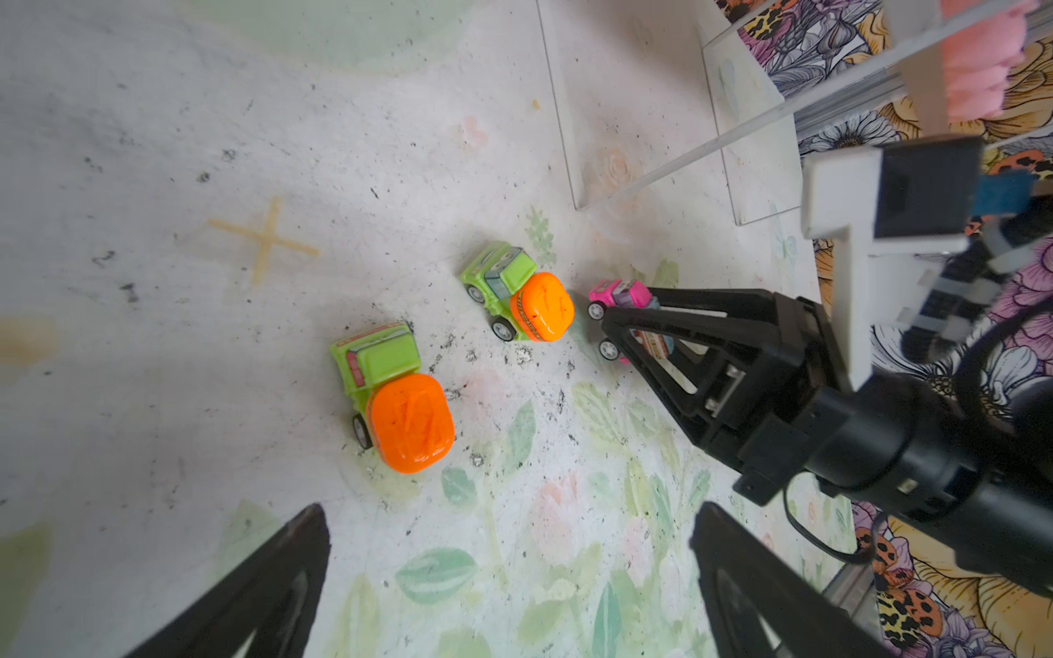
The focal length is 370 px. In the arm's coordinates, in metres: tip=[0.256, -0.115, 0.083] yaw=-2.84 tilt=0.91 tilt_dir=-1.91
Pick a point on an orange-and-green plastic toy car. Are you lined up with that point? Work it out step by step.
Orange-and-green plastic toy car: at (524, 298)
Where the gripper would land, going straight down: (399, 484)
Gap right in the image ≈ 0.041 m
Gap up in the image ≈ 0.073 m
Image right, in the arm's axes = (cos(yaw), sin(yaw)) = (cos(-2.84), sin(-2.84)) = (-0.955, -0.297)
Image up, in the arm's axes = (-sin(yaw), cos(yaw)) = (0.297, -0.955)
Move = gap right * image right + gap up * image up = 0.041 * (-0.955, -0.297) + 0.073 * (0.297, -0.955) = (-0.017, -0.082) m
Target = tip + move = (0.256, -0.115) + (-0.017, -0.082) = (0.239, -0.197) m
Length of the move = sqrt((-0.017)^2 + (-0.082)^2) = 0.084 m
Lined up (within 0.02 m)? 0.084 >= 0.02, so no
